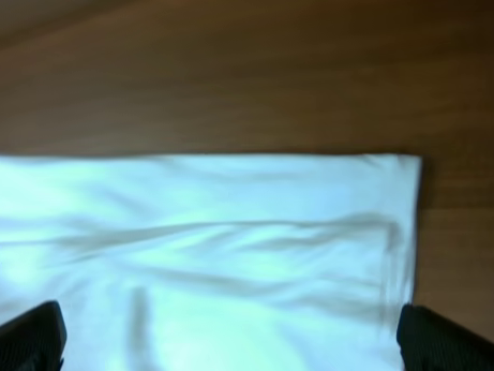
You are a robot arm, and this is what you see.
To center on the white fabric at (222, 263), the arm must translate left.
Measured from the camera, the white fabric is 32.3 centimeters away.
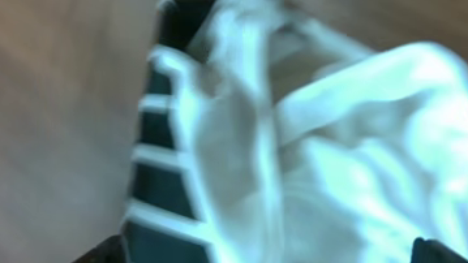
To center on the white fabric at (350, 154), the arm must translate right.
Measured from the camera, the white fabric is 19.9 centimeters away.
